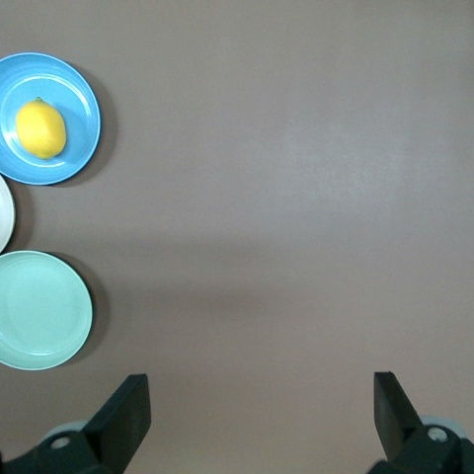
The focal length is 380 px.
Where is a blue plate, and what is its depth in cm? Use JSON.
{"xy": [0, 89], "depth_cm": 59.1}
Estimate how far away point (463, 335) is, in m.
0.659
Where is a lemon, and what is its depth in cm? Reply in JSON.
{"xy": [41, 128], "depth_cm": 54.7}
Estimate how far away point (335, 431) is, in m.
0.672
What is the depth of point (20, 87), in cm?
59.5
